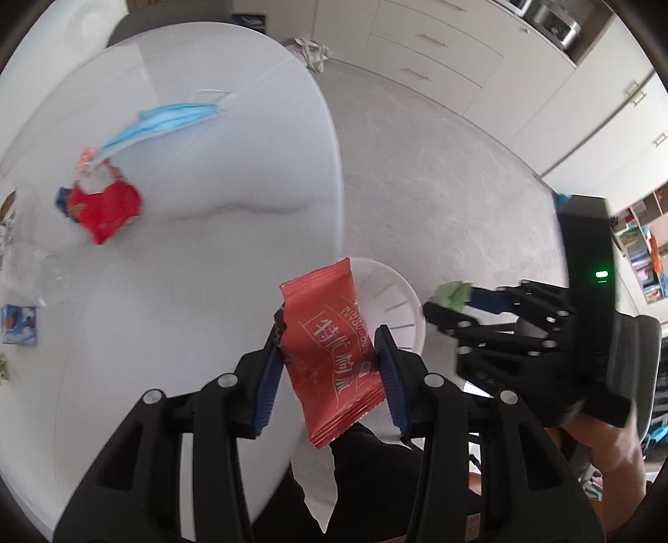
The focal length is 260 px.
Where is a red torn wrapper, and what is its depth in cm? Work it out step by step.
Location: (325, 342)
Endpoints: (286, 366), (371, 342)
Span in the image = √((371 − 286)² + (366 − 342)²) = 88 px
True span ≈ 3.6 cm
Depth = focal length × true span / span in the image = 260 × 3.6 / 88 = 10.6 cm
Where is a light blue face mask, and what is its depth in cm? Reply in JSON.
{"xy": [158, 121], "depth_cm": 19.5}
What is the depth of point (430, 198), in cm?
116.2
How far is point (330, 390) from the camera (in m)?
0.10
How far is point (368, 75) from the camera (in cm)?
142.6
